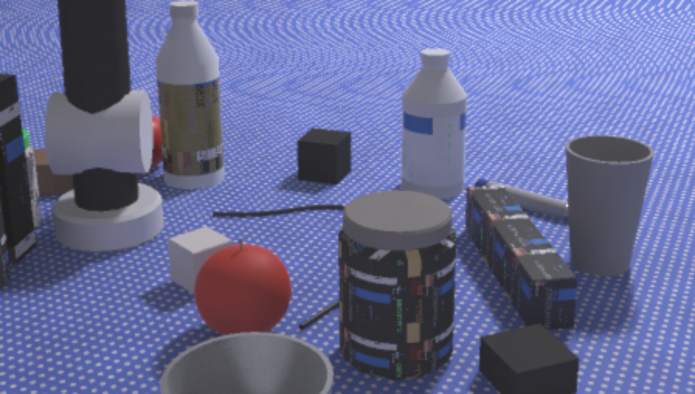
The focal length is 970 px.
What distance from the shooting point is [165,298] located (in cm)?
83.8

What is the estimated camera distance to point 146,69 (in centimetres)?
155.0

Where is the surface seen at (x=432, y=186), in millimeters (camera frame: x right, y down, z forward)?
(90, -11, 1030)

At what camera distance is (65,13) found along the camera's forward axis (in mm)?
871

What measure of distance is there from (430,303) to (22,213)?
1.380 feet

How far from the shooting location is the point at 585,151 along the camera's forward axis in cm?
88.4

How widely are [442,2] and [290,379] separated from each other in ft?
5.251

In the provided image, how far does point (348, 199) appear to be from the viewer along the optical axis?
1039 millimetres

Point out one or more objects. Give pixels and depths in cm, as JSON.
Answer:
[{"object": "box", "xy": [520, 258], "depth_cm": 79.9}, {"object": "cup", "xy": [605, 200], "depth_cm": 83.3}, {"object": "block", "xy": [528, 365], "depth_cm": 68.2}]

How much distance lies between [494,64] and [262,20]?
535mm

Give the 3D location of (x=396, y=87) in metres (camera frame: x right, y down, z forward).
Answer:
(0.073, -0.164, 1.440)

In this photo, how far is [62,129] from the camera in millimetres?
887

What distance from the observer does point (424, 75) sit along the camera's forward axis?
3.302 feet

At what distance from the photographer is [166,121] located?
104.8cm
